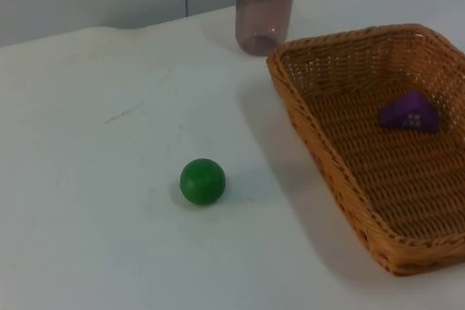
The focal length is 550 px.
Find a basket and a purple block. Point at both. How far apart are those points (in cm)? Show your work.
Basket: pixel (395, 182), depth ~ 54.3 cm
Purple block: pixel (412, 112), depth ~ 57.8 cm
Difference across the image ~ 8.0 cm
Depth difference = 57.8 - 54.3 = 3.5 cm
Total distance = sqrt(difference across the image**2 + depth difference**2) = sqrt(8.0**2 + 3.5**2) = 8.7 cm
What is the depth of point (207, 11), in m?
0.823
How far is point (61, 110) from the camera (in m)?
0.647
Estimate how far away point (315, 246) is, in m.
0.505
